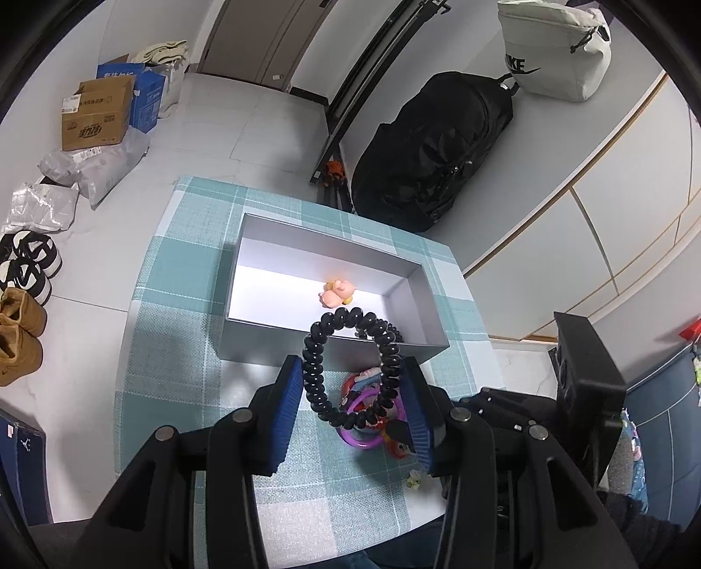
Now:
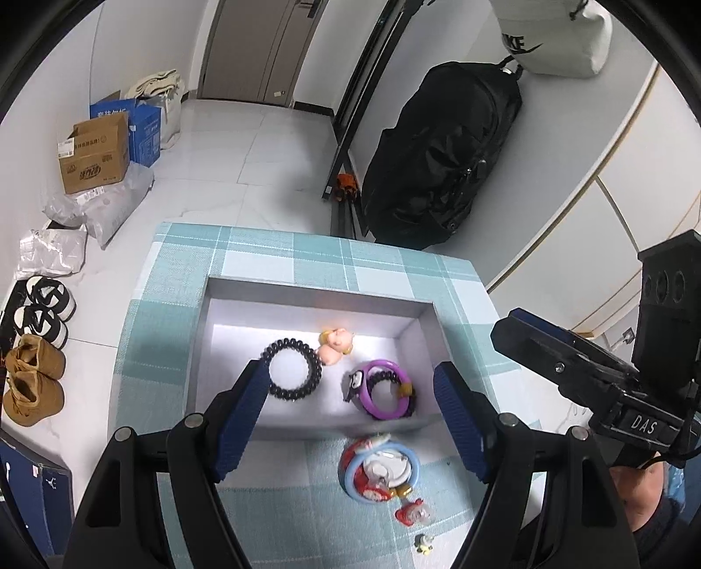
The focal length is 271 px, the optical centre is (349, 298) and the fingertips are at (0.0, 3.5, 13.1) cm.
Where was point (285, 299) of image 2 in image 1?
[303, 244]
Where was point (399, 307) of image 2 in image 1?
[394, 265]
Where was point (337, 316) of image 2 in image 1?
[342, 268]
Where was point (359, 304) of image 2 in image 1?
[363, 257]
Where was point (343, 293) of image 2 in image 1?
[352, 244]
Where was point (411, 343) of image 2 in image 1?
[400, 299]
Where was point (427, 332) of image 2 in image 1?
[415, 290]
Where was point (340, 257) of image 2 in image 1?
[340, 225]
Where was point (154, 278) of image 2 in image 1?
[177, 219]
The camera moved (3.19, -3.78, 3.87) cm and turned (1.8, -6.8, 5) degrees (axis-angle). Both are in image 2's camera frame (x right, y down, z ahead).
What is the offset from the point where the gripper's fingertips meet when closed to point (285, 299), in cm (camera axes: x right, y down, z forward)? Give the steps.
Same point in image 1: (303, 244)
Lens distortion: small
Corrected for the turn = (303, 244) rotated by (-1.8, 6.8, -5) degrees = (332, 256)
Disparity in x = 332 - 285 = 47 px
Pixels from centre = 332 - 349 = -17 px
Depth = (focal length * move right - pixels from centre * move ahead) / disparity = (271 * 3.19 - (-17) * 3.87) / 47 = (864.49 - (-65.79)) / 47 = 930.28 / 47 = 19.8 cm
Right of the camera = (x - centre x) * depth / focal length = (285 - 349) * 19.8 / 271 = -4.7 cm
Down from the camera = (y - centre y) * depth / focal length = (299 - 298) * 19.8 / 271 = 0.1 cm
Offset = (right, down, depth) - fingertips = (-4.7, 0.1, 19.8) - (0.0, 3.5, 13.1) = (-4.7, -3.4, 6.7) cm
Would closing now pinch that exact spot? no
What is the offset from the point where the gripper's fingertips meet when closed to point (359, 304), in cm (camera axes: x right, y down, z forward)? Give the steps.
Same point in image 1: (363, 257)
Lens distortion: small
Corrected for the turn = (363, 257) rotated by (-1.8, 6.8, -5) degrees = (392, 263)
Disparity in y = 263 - 304 = -41 px
Pixels from centre = 263 - 298 = -35 px
Depth = (focal length * move down - pixels from centre * move ahead) / disparity = (271 * (-3.78) - (-35) * 3.87) / (-41) = (-1024.38 - (-135.45)) / (-41) = -888.93 / (-41) = 21.7 cm
Right of the camera = (x - centre x) * depth / focal length = (359 - 349) * 21.7 / 271 = 0.8 cm
Down from the camera = (y - centre y) * depth / focal length = (304 - 298) * 21.7 / 271 = 0.5 cm
Offset = (right, down, depth) - fingertips = (0.8, 0.5, 21.7) - (0.0, 3.5, 13.1) = (0.8, -3.0, 8.6) cm
Would closing now pinch that exact spot? no
